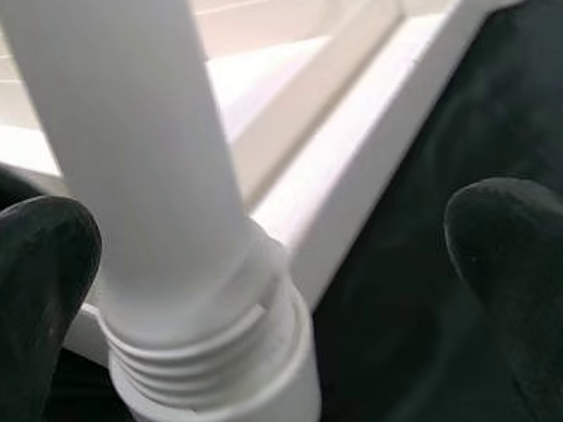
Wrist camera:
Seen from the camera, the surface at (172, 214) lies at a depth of 141 mm.
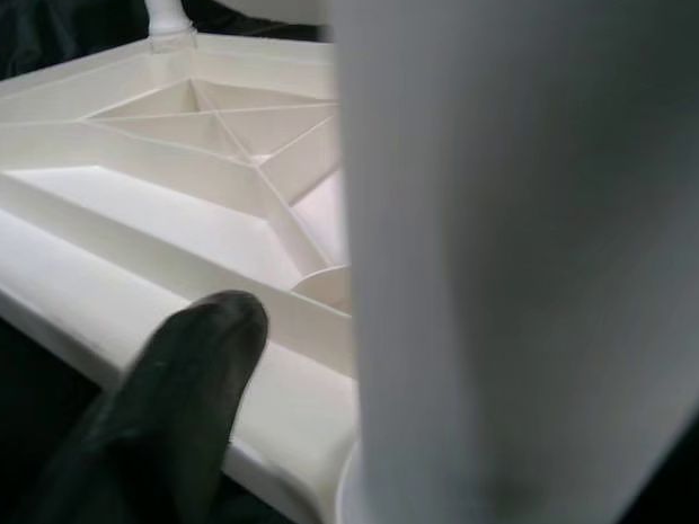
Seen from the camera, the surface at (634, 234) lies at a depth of 64 mm.
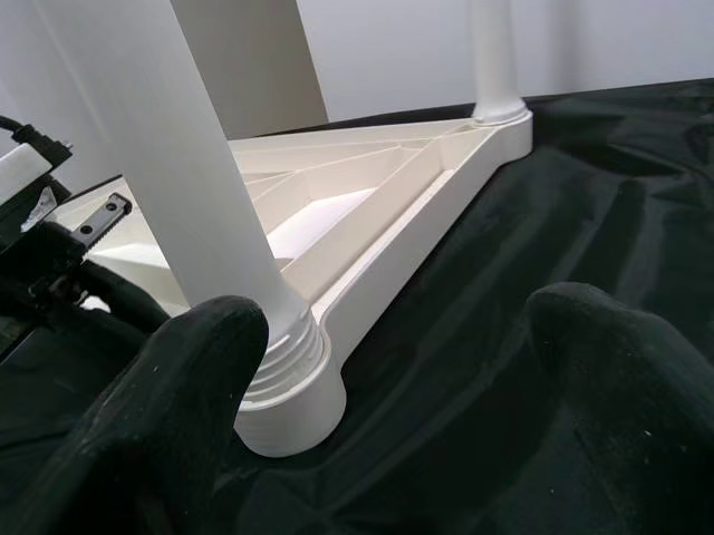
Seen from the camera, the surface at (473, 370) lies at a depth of 229 mm.
